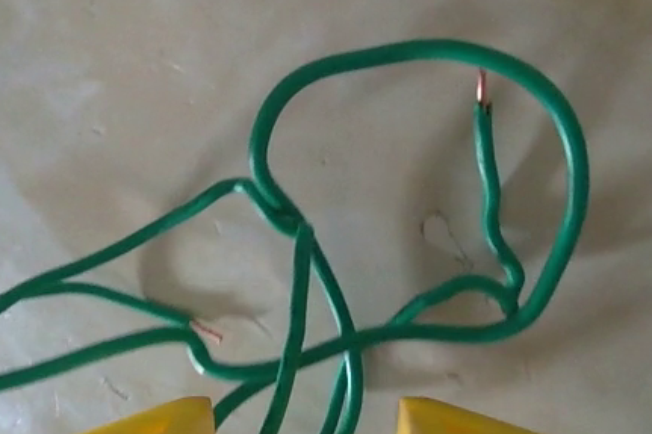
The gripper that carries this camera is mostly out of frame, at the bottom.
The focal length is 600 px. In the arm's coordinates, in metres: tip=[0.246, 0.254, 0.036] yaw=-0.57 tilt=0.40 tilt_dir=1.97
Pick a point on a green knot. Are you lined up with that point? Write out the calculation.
Green knot: pixel (303, 230)
Where the gripper would land: (345, 358)
Error right in the image ≈ -0.008 m
Error up in the image ≈ 0.024 m
Image right, in the arm's axes = (cos(yaw), sin(yaw)) = (cos(-0.57), sin(-0.57)) = (0.842, -0.540)
Image up, in the arm's axes = (-sin(yaw), cos(yaw)) = (0.540, 0.842)
Move = error right × image right + error up × image up = -0.008 × (0.842, -0.540) + 0.024 × (0.540, 0.842) = (0.006, 0.025) m
New position = tip + move = (0.246, 0.254) + (0.006, 0.025) = (0.252, 0.279) m
Distance to move = √(0.006² + 0.025²) = 0.026 m
Lined up (within 0.02 m)? 0.026 ≥ 0.02, so no
